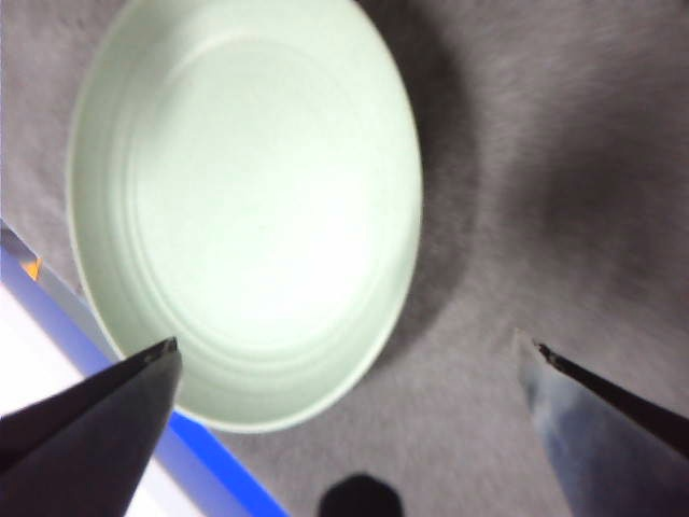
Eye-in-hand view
**Question:** What distance separates the plate seen at (236,205) from the camera?
**Answer:** 22.9 cm

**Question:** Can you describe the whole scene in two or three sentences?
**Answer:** A pale green, empty plate rests on a dark grey, mottled surface, seen from above. A blue and white object cuts across the lower left corner. Dark gripper fingers reach in from the lower left and lower right.

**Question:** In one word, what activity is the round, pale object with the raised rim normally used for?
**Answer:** Eating

**Question:** Work out how much farther the spot at pixel (252,54) lies from the camera than the spot at pixel (454,16) does.
**Answer:** 4.1 cm

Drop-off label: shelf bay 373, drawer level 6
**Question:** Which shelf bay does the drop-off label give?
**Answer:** The label gives shelf bay 373.

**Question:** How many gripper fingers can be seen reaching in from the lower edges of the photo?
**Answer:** Two fingers

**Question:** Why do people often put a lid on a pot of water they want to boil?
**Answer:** A lid traps the heat, so the water boils sooner.

